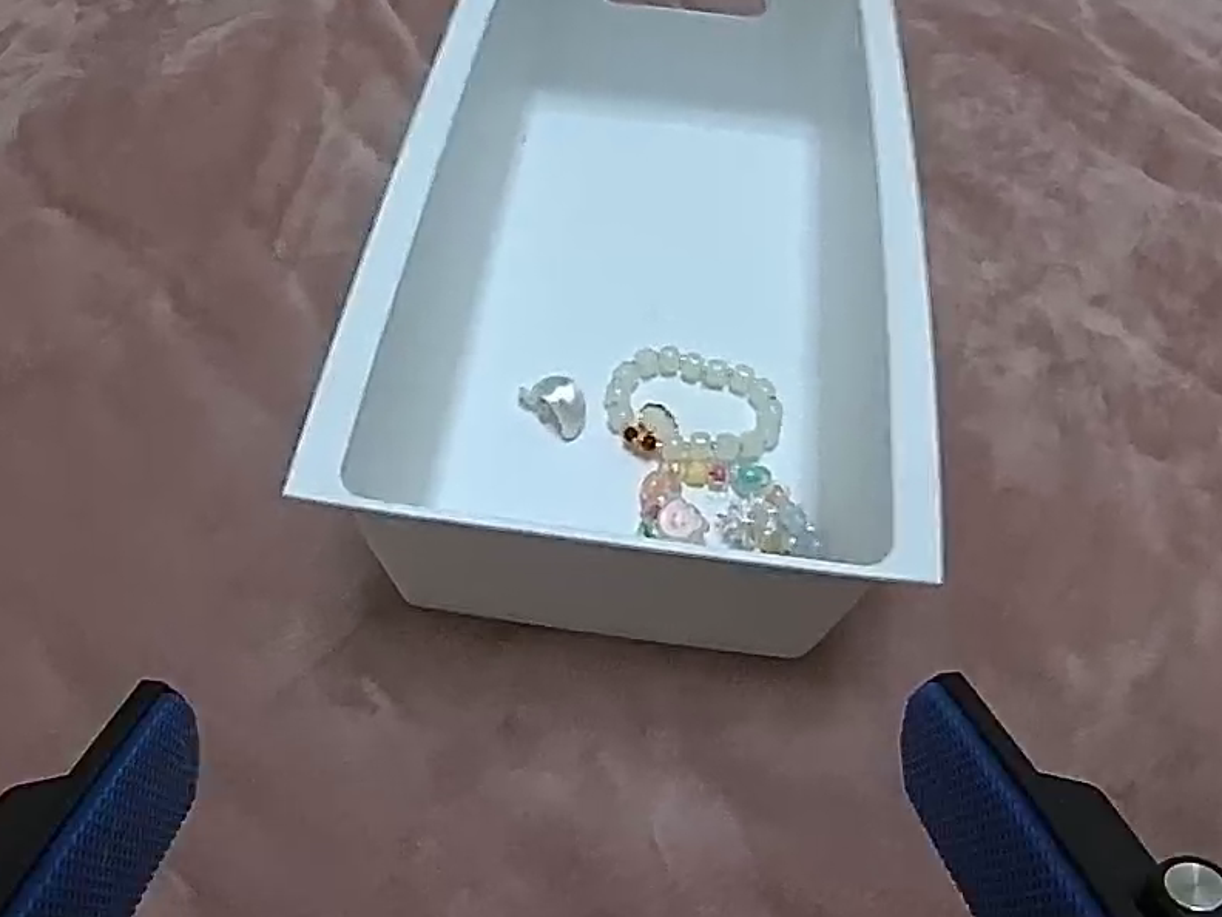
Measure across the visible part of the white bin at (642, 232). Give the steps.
True size ≈ 18.3 cm
Edge pixels: (362, 251), (934, 326)
Apparent size = sqrt((934 - 362)^2 + (326 - 251)^2) = 577 px
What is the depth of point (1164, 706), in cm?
27.8
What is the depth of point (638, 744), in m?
0.310
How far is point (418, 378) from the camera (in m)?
0.337
